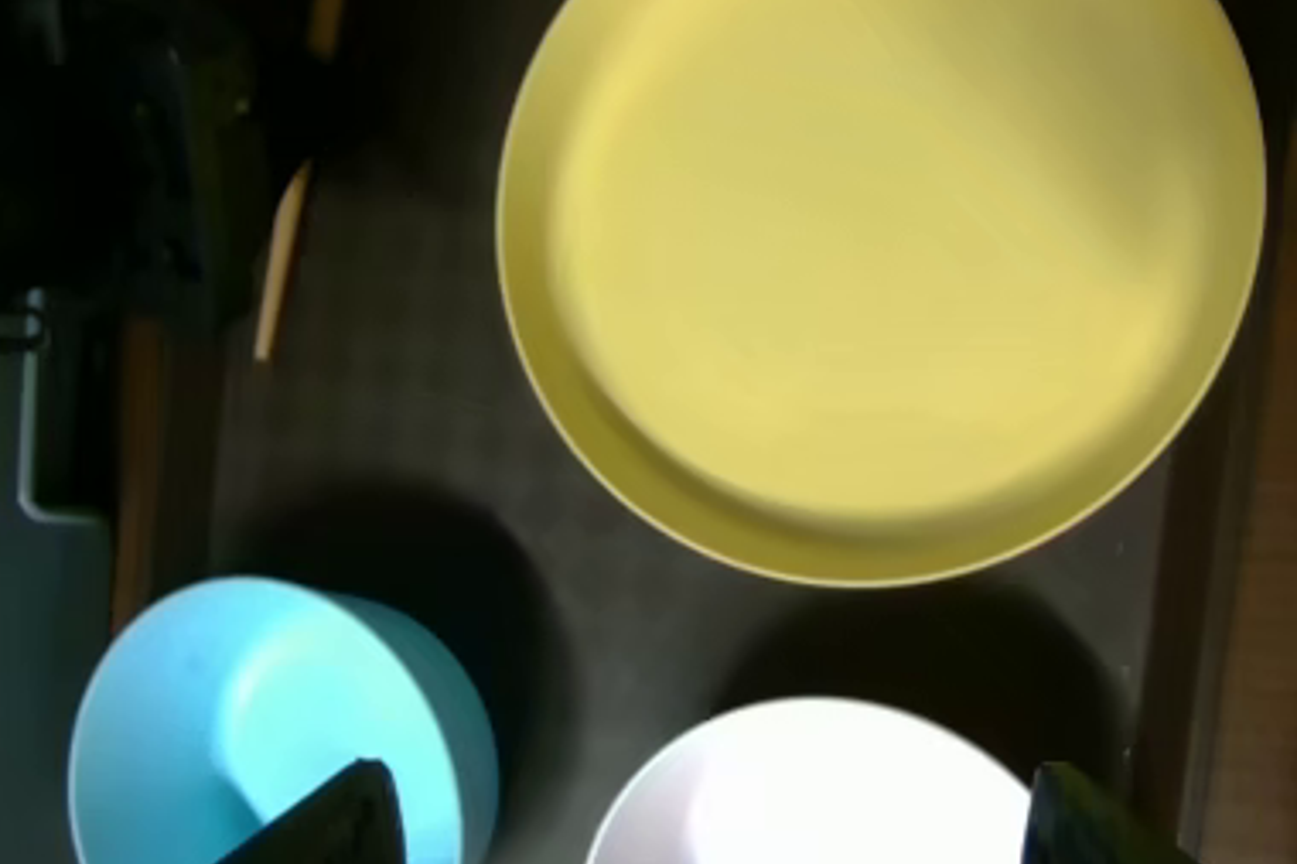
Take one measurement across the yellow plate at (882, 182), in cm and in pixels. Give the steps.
Real size ≈ 18.5 cm
Opposite edges: (500, 215), (1261, 215)
Size in the image = 1261 - 500 = 761 px
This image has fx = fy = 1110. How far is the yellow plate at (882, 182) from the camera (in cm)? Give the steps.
Distance = focal length × real size / size in the image = 1110 × 18.5 / 761 = 27.0 cm
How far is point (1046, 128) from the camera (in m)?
0.270
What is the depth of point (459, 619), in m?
0.317
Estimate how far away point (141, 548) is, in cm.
34.7
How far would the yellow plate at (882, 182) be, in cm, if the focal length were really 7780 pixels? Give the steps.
Distance = focal length × real size / size in the image = 7780 × 18.5 / 761 = 189.1 cm
